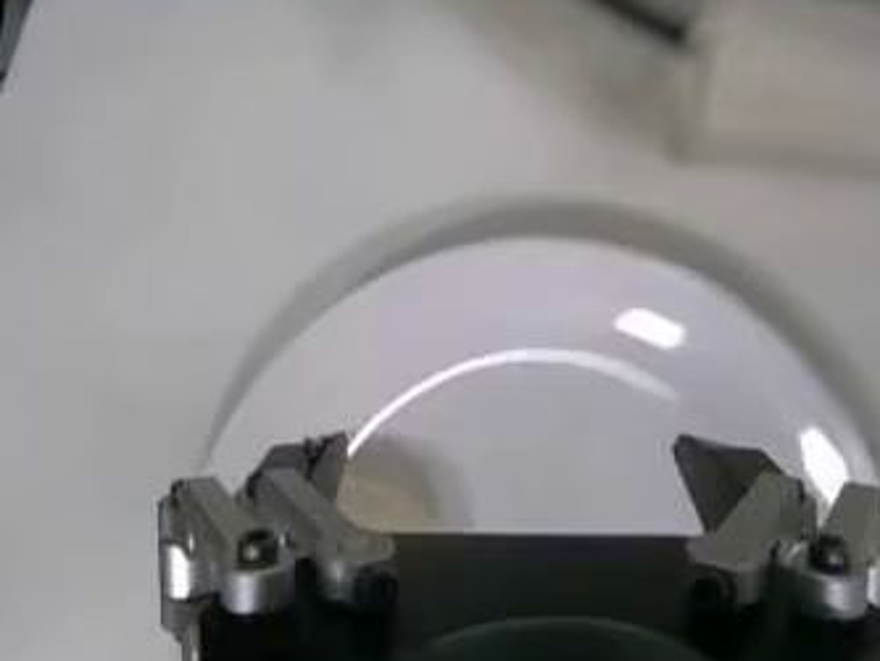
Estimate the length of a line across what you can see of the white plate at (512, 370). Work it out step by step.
Physical size ≈ 26.0 cm
Edge pixels: (255, 380), (832, 389)
Apparent size = √((832 - 255)² + (389 - 380)²) = 577 px
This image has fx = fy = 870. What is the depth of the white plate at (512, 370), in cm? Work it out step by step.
Depth = focal length × physical size / apparent size = 870 × 26.0 / 577 = 39.2 cm
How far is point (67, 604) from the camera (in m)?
0.38
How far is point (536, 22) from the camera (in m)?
0.43
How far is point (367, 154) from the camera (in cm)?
41.9
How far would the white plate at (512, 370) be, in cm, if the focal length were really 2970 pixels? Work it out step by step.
Depth = focal length × physical size / apparent size = 2970 × 26.0 / 577 = 133.8 cm
